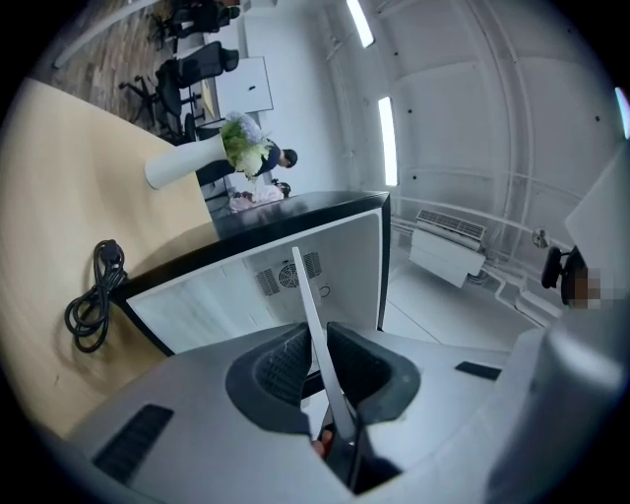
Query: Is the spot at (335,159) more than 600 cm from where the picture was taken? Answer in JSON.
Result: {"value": false}
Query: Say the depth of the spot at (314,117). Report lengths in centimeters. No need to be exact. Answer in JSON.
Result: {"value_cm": 227}
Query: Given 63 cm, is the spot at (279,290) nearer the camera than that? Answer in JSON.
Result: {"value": true}
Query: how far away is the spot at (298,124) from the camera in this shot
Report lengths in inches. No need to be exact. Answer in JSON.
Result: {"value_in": 88}
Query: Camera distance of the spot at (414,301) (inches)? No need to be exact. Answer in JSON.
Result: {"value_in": 66}
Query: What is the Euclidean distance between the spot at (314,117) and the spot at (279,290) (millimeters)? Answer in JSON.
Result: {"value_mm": 3225}
